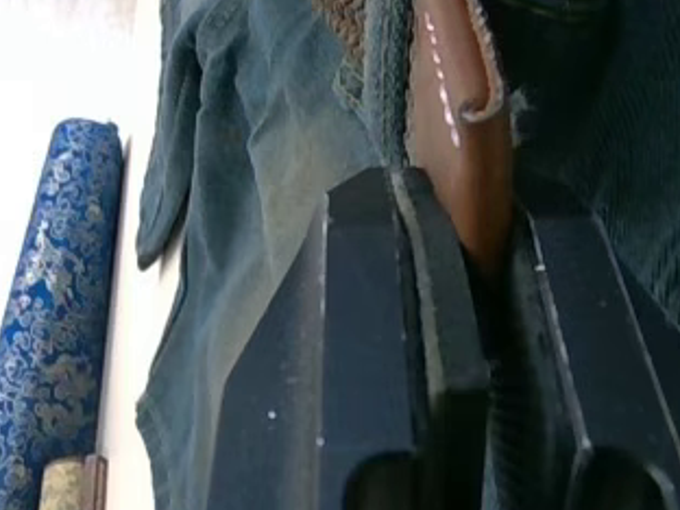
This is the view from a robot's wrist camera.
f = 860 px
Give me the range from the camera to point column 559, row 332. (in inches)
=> 2.5
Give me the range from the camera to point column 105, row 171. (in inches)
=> 26.6
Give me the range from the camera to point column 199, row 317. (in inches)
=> 14.4
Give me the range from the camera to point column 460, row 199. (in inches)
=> 2.9
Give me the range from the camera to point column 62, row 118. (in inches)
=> 29.1
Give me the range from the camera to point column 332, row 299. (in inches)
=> 2.6
